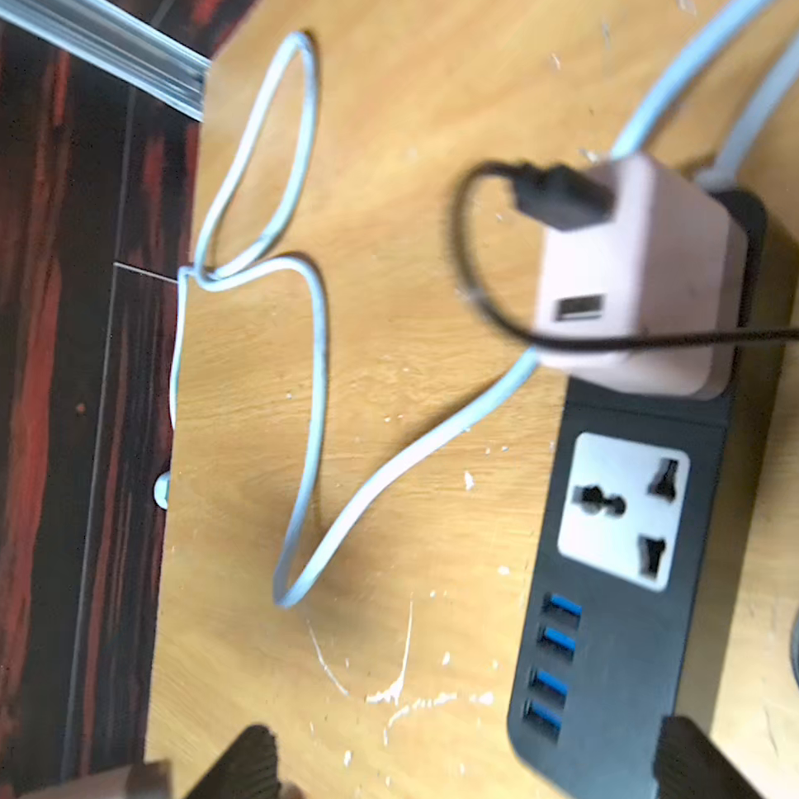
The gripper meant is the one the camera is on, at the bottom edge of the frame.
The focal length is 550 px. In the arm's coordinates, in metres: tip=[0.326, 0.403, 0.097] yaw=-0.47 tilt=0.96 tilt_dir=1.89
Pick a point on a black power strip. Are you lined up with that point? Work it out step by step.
Black power strip: pixel (619, 673)
Going straight down, the gripper lands at: (660, 684)
Error right in the image ≈ -0.012 m
Error up in the image ≈ 0.001 m
Image right, in the arm's axes = (cos(yaw), sin(yaw)) = (cos(-0.47), sin(-0.47)) = (0.892, -0.453)
Image up, in the arm's axes = (-sin(yaw), cos(yaw)) = (0.453, 0.892)
Move = error right × image right + error up × image up = -0.012 × (0.892, -0.453) + 0.001 × (0.453, 0.892) = (-0.010, 0.006) m
Target = tip + move = (0.326, 0.403) + (-0.010, 0.006) = (0.316, 0.409) m
Length of the move = √((-0.010)² + 0.006²) = 0.012 m
Lined up (within 0.02 m)? 0.012 < 0.02, so yes
